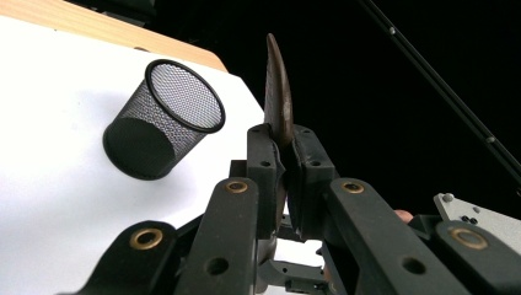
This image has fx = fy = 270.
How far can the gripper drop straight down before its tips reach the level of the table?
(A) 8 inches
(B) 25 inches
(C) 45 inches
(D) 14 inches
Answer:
A
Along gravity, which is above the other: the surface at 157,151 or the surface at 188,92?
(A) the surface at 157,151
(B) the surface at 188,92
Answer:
B
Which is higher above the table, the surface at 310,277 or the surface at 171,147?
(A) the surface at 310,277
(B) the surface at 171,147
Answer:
A
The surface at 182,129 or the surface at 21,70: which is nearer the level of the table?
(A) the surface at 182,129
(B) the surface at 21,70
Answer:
B
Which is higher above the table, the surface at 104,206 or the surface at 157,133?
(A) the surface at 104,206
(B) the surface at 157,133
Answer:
B
